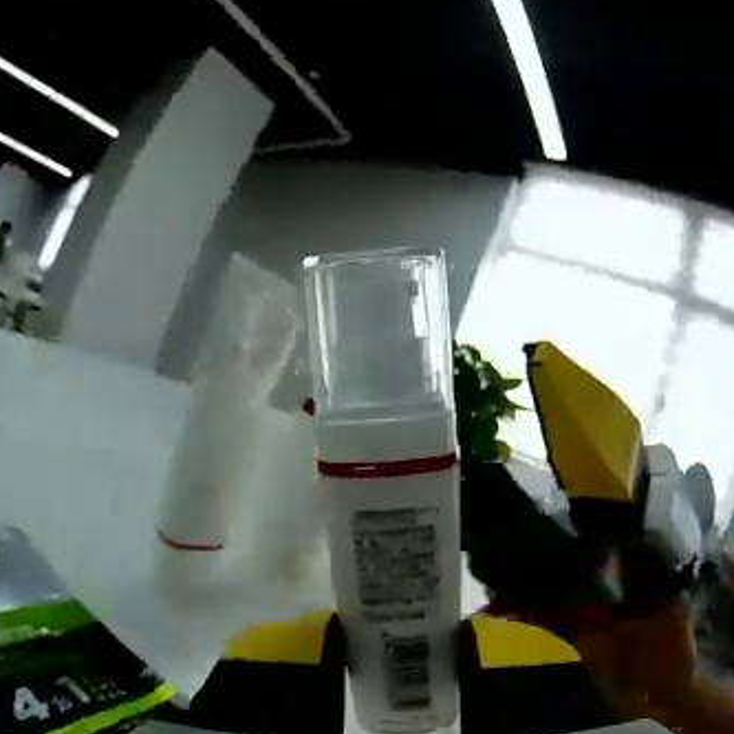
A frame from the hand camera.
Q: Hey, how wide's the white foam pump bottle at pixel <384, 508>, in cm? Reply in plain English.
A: The span of the white foam pump bottle at pixel <384, 508> from edge to edge is 2.7 cm.
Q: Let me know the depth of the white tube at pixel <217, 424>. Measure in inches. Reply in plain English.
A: Seen from the camera, the white tube at pixel <217, 424> lies at a depth of 9.0 in.
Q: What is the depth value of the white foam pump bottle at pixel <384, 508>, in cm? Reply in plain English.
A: The white foam pump bottle at pixel <384, 508> lies at roughly 9.0 cm from the camera.
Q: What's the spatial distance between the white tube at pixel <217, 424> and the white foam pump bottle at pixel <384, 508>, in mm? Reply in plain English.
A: A string stretched from the white tube at pixel <217, 424> to the white foam pump bottle at pixel <384, 508> would measure 163 mm.
